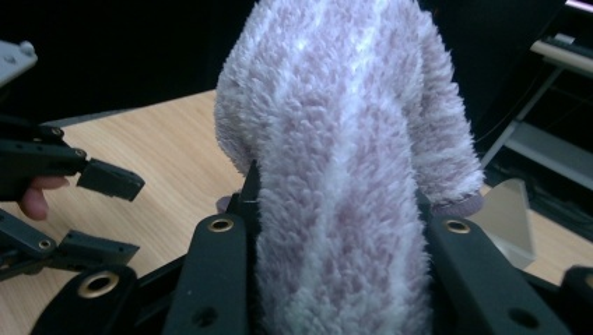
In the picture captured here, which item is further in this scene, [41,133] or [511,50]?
[511,50]

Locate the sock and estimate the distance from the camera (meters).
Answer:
(343,140), 0.068 meters

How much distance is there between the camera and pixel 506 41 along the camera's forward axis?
1.29 metres

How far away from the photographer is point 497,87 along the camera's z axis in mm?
1327

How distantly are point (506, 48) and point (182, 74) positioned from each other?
1358 millimetres

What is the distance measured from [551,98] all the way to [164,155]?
180.4cm

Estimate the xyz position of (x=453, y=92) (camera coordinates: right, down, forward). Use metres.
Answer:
(0.052, -0.024, 0.099)

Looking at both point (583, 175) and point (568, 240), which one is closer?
point (568, 240)

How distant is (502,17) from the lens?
1306mm

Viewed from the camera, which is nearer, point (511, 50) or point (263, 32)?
point (263, 32)

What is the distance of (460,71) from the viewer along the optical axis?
1503 mm

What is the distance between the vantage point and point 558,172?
149.7cm

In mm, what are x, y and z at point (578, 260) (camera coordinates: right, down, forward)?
(345, 114, 369)

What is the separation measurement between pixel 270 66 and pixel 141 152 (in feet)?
1.00

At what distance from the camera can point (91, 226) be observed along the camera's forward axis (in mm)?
255

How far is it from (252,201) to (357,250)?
30mm

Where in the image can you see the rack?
[511,215]

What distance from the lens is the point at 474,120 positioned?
56.30 inches

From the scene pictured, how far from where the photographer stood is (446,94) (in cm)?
9.8
